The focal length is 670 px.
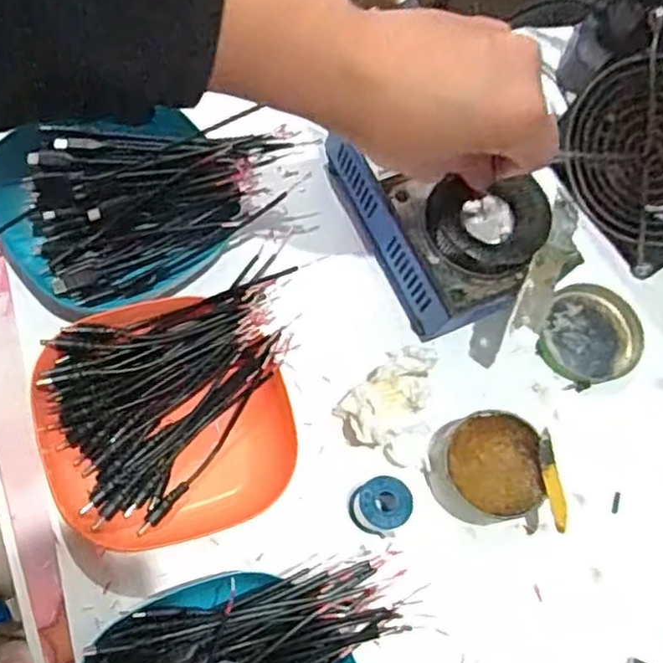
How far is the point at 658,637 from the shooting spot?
409 mm

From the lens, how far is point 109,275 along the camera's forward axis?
0.406 m

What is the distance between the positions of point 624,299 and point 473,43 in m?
0.230

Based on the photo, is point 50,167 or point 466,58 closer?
point 466,58

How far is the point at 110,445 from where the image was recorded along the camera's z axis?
358mm

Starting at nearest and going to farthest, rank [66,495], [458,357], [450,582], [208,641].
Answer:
1. [208,641]
2. [66,495]
3. [450,582]
4. [458,357]

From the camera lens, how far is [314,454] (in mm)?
407

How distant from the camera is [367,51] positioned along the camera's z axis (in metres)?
0.321

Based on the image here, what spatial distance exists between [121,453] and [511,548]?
238 millimetres

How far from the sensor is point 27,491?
1.142 ft

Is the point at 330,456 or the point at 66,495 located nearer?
the point at 66,495

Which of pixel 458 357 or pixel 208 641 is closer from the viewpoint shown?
pixel 208 641

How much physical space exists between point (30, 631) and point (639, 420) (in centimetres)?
39.1

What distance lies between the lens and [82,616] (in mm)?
333

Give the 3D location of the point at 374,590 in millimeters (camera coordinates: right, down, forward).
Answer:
(22, 133, 339)

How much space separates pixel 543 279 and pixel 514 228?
0.113ft

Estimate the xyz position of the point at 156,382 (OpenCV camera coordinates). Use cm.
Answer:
(-9.9, 2.8, 37.2)

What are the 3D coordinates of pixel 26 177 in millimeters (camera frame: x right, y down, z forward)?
(-188, -95, 408)

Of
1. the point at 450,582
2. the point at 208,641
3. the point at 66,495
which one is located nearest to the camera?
the point at 208,641

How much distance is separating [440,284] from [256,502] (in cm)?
17.2

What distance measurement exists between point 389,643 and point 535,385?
190 millimetres

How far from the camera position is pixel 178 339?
37.9cm

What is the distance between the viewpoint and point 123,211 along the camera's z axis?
414 mm
